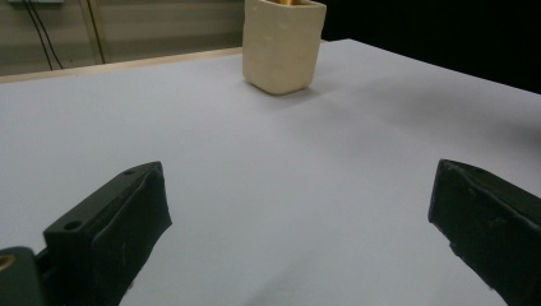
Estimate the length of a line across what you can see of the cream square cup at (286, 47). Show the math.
True size ≈ 9.7 cm
Edge pixels: (243, 47), (318, 47)
Size in pixels = 318 − 243 = 75 px
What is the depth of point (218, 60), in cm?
45.8
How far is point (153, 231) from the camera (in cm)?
8.3
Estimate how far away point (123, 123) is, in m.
0.277
